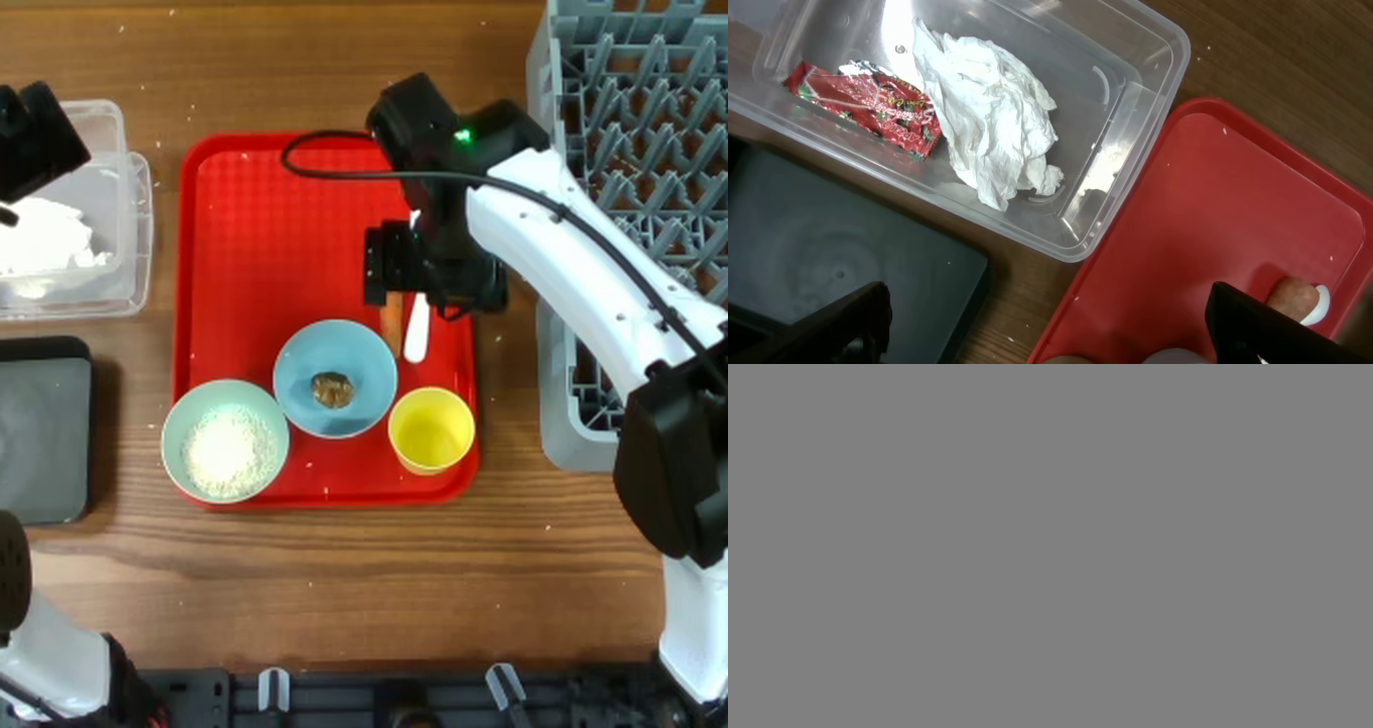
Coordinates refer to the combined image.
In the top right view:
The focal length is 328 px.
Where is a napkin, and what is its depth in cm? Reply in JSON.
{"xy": [990, 111], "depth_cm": 26.4}
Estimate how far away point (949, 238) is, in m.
0.325
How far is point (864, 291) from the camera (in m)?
0.084
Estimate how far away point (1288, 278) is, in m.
0.364
